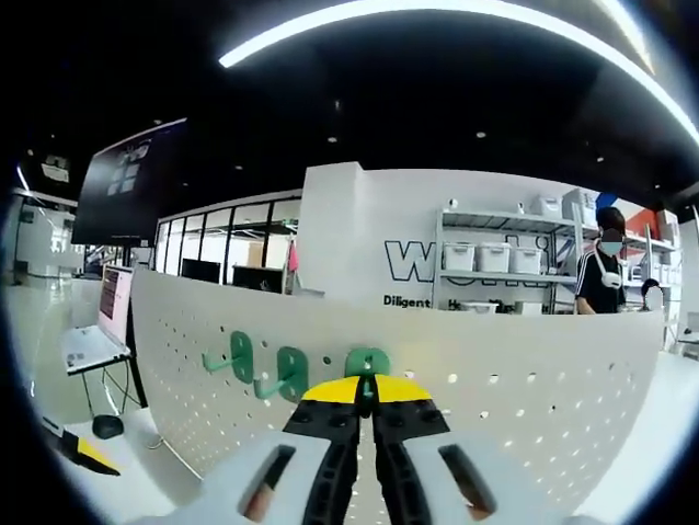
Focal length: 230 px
Relative to the white pegboard at 525,410, the point at 213,297 is further back by 9cm.
The point at 495,277 appears at a camera distance of 176cm.
The green hook at 368,364 lies at roughly 12cm from the camera.
Along the camera's viewing axis, the point at 237,399 is 16cm out.
The point at 552,248 sits 193cm from the camera.
Relative to the camera, the point at 229,358 sits at a depth of 17cm.
